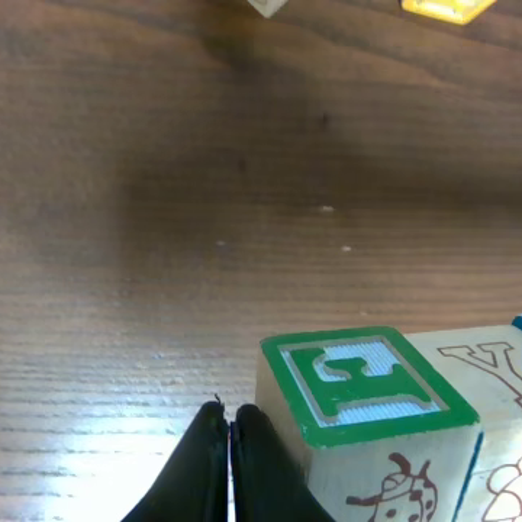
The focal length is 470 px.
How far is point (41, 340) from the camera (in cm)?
16.7
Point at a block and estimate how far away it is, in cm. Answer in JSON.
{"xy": [373, 419], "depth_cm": 7.7}
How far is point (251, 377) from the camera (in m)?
0.18
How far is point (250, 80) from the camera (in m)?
0.18
